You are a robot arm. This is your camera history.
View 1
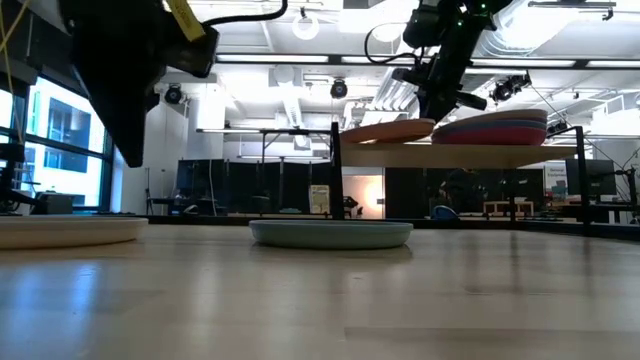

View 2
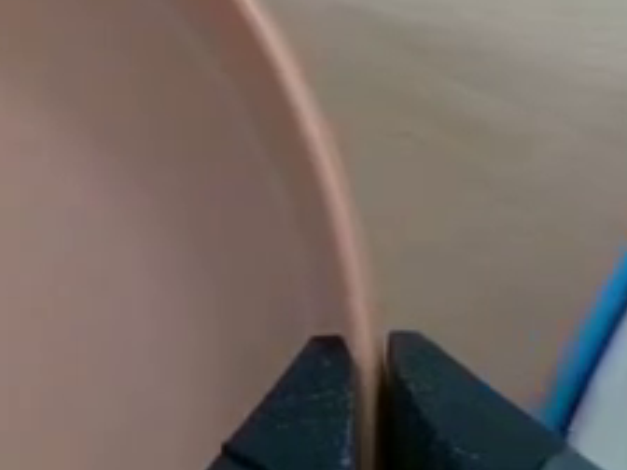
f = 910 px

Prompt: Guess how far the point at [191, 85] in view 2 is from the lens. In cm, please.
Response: 13.4

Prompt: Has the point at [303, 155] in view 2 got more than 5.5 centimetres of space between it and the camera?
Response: Yes

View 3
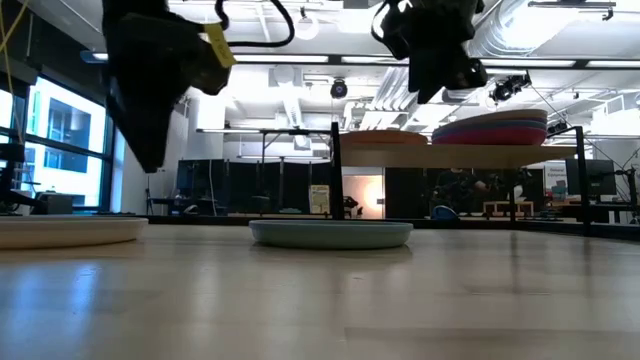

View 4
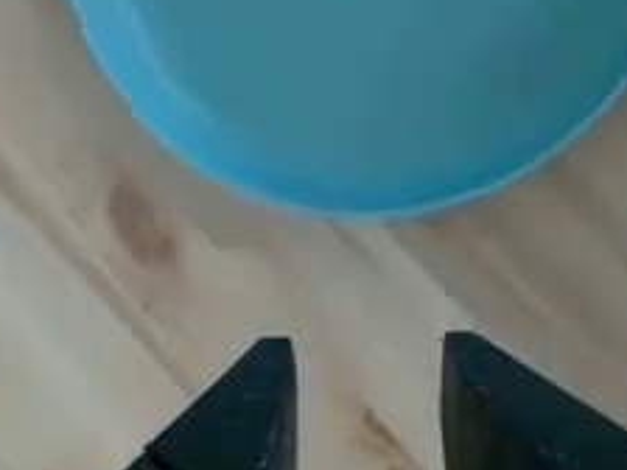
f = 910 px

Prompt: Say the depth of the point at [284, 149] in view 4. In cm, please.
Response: 28.5

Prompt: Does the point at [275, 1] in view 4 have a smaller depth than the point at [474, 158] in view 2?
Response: No

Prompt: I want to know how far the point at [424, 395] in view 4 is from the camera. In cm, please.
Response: 28.6

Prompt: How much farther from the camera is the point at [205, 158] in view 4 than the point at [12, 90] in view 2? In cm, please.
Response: 13.6

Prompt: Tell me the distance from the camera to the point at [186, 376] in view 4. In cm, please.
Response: 31.4

